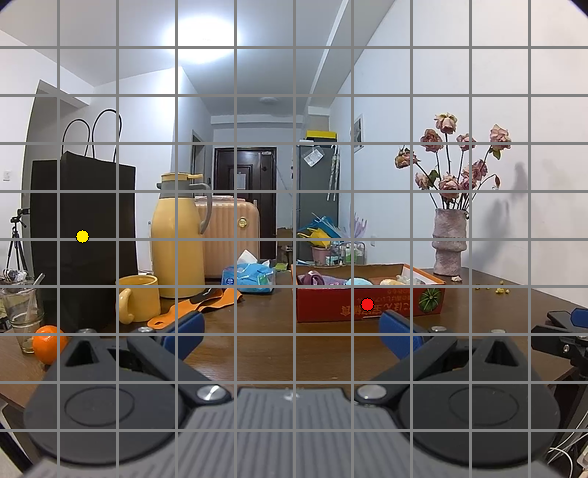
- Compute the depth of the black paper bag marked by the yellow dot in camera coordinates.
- around 38.0 cm
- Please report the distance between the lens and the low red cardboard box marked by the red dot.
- around 51.9 cm
